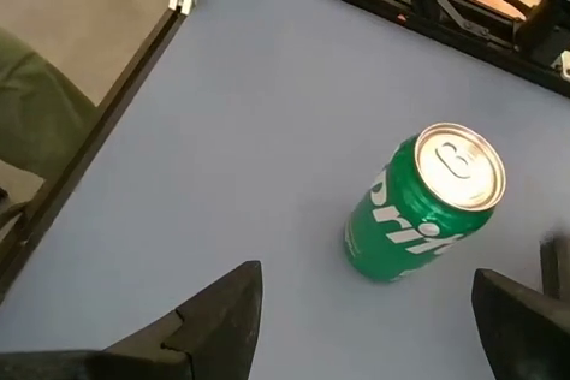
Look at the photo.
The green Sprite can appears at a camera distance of 20.2 cm.
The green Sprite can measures 6.0 cm across.
